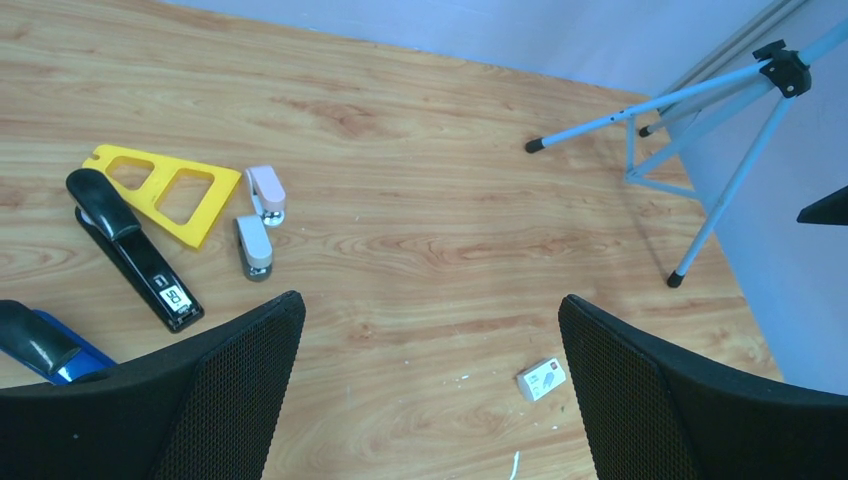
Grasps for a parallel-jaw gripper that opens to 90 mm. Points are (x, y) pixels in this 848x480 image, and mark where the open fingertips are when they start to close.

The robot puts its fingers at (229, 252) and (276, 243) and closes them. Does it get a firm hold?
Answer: Yes

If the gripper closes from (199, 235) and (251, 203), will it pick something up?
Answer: No

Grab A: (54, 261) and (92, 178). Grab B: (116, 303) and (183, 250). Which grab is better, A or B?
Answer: B

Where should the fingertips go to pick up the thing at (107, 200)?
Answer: [[102, 264], [162, 232]]

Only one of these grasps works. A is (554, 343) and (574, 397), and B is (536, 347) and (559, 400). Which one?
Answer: B

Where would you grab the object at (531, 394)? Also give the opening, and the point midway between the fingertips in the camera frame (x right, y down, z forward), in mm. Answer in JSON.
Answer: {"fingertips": [[526, 359], [547, 400]], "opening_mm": 52, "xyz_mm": [126, 161, 513]}

